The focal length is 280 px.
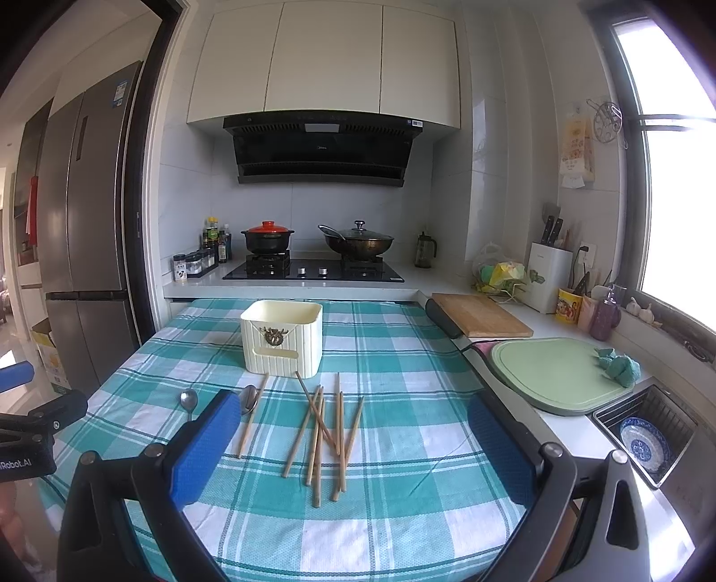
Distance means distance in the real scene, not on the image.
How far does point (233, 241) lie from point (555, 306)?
1614 mm

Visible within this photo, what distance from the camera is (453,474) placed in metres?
0.332

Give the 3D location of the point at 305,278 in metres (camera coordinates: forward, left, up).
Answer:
(1.109, 0.192, 0.128)

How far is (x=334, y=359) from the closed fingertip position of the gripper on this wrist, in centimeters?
51.7

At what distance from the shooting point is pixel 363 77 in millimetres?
887

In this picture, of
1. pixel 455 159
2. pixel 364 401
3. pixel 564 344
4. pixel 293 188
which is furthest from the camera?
pixel 293 188

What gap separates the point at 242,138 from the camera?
1076mm

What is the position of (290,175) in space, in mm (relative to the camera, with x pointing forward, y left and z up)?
(1269, 322, 688)

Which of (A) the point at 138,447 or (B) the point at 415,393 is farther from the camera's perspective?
(B) the point at 415,393

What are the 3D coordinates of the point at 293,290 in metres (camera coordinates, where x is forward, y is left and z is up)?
(0.992, 0.216, 0.069)

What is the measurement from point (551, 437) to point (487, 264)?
32.23 inches

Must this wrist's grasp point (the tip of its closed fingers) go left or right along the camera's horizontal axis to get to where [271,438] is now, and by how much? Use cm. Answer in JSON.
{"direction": "left", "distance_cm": 13.0}

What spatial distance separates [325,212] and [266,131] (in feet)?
1.842

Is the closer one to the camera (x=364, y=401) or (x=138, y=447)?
(x=138, y=447)

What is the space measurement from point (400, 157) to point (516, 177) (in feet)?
1.924

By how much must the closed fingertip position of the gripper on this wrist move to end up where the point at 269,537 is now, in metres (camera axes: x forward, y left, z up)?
(0.098, 0.098, -0.229)

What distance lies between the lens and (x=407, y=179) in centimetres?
141.5

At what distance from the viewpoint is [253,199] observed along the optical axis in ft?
4.530

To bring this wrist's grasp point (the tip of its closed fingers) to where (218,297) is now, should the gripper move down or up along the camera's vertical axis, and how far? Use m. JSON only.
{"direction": "up", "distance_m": 0.085}

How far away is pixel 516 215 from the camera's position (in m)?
0.948

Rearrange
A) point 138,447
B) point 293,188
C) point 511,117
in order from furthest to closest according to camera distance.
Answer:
point 293,188
point 511,117
point 138,447

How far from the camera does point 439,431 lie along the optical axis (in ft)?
1.380

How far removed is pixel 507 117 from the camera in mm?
867

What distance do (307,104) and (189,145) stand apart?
58.5 centimetres

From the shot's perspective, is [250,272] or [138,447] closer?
[138,447]

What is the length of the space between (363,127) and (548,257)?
3.104 feet

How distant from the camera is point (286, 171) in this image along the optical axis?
1252 millimetres
